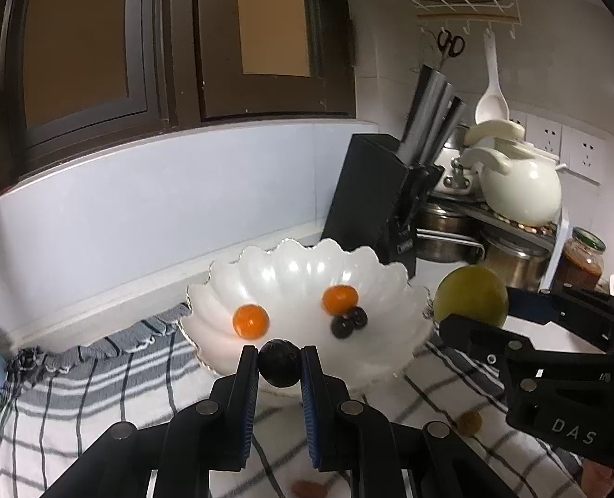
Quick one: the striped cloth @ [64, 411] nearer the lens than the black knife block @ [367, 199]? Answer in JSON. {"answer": true}
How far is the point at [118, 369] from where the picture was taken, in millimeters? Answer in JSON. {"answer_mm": 276}
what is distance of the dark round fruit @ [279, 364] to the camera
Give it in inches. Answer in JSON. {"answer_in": 4.3}
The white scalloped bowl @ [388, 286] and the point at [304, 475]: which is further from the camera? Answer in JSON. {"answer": "white scalloped bowl @ [388, 286]"}
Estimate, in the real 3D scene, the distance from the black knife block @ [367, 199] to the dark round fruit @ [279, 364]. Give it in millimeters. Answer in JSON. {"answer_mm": 336}
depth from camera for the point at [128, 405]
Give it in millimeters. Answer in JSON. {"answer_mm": 232}
